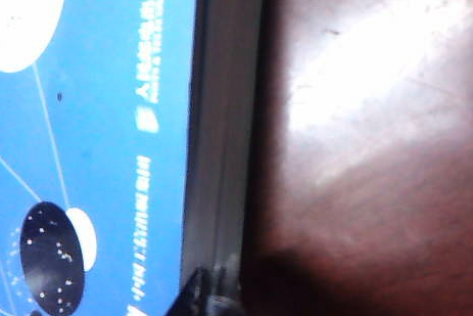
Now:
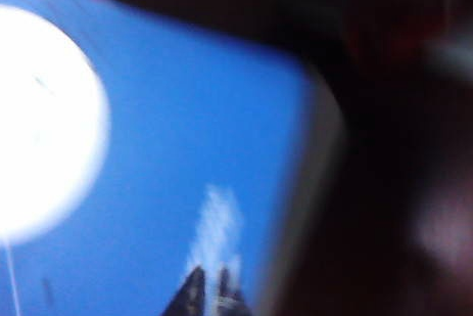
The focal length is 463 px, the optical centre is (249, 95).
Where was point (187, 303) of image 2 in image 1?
on the gripper
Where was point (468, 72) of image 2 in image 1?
out of view
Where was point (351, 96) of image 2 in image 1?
out of view
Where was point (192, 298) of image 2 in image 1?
on the gripper
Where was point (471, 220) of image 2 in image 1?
out of view
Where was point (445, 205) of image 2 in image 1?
out of view
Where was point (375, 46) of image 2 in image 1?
out of view
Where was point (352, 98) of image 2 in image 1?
out of view
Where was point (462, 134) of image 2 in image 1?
out of view
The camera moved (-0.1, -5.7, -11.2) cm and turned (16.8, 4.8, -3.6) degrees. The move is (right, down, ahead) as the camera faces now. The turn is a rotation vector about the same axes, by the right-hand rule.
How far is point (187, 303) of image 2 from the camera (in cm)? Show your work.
In image 1: it moves with the camera, so can't triangulate
Estimated depth: about 8.4 cm
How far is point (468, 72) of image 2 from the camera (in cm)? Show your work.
In image 1: out of view, so can't triangulate
Estimated depth: about 18.4 cm
